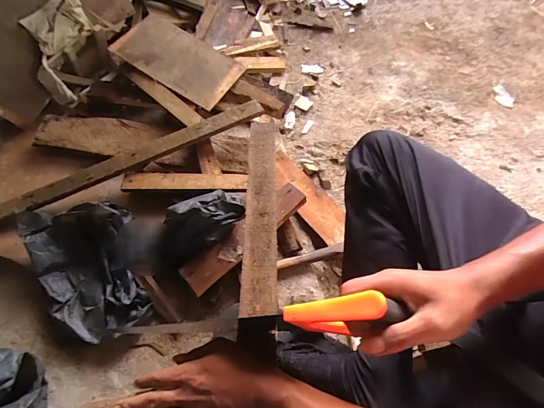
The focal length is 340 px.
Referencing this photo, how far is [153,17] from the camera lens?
3.159 ft

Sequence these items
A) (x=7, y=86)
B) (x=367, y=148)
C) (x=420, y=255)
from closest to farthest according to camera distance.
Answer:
(x=420, y=255)
(x=367, y=148)
(x=7, y=86)

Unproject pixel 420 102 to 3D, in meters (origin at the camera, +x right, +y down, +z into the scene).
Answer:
(0.466, -0.319, 1.064)

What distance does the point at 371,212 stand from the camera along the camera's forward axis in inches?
22.15

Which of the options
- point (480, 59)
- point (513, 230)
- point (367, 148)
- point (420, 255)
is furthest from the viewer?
point (480, 59)

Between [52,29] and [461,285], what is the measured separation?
1107 mm

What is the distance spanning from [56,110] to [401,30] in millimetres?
1220

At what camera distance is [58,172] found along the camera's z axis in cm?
82.1

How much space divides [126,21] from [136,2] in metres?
0.075

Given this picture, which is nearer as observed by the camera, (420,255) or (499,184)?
(420,255)

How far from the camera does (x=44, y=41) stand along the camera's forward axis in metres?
0.892

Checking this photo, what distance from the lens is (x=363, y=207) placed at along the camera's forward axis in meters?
0.567

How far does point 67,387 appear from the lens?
0.584 metres

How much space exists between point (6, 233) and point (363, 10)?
55.56 inches

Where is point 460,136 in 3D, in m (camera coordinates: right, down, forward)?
(0.556, -0.200, 1.002)

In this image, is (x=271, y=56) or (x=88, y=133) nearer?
(x=88, y=133)

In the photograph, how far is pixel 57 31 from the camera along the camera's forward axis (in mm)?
896

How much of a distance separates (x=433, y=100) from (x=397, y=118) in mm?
155

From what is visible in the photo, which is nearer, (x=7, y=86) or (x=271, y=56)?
(x=7, y=86)

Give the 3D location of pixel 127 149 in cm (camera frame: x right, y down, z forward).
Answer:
(-36.8, -14.0, 84.2)

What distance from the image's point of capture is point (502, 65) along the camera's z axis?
1.211 metres

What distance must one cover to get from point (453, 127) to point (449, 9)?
69.4cm

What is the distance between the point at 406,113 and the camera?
1042mm
